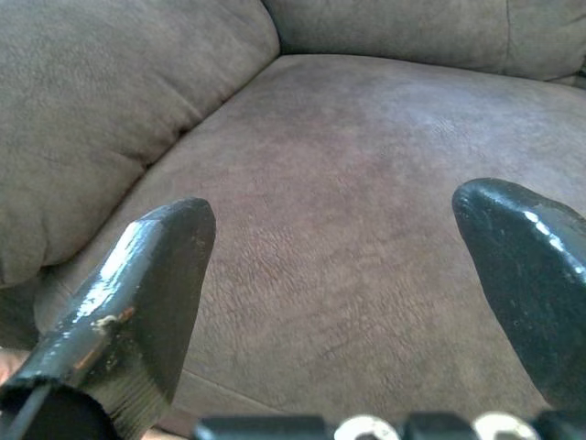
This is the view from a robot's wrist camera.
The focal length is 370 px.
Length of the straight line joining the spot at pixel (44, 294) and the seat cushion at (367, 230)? ~247 mm
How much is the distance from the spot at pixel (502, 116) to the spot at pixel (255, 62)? roughly 316 mm
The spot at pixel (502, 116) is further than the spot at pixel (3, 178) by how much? Approximately 147 mm.
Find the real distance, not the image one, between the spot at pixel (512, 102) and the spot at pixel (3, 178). Somewhere around 478 mm.
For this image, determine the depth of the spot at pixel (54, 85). It's 271 mm away.
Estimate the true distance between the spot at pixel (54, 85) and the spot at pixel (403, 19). I'd say 447 mm.
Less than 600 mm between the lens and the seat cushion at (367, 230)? yep
